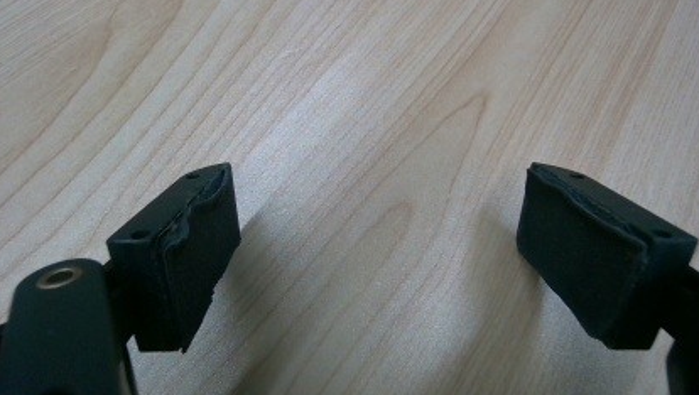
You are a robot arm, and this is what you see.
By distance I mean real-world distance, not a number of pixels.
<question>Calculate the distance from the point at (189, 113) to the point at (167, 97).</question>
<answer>1.1 cm</answer>
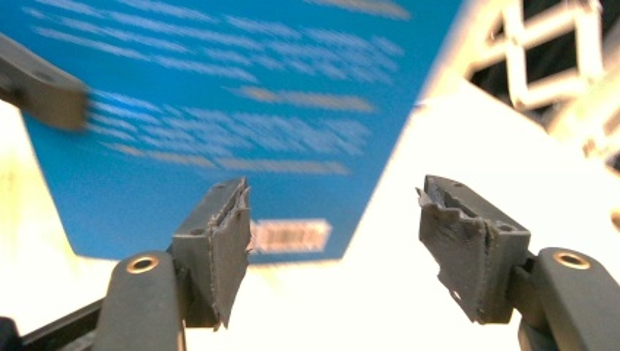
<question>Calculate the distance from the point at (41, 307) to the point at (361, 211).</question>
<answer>18.1 cm</answer>
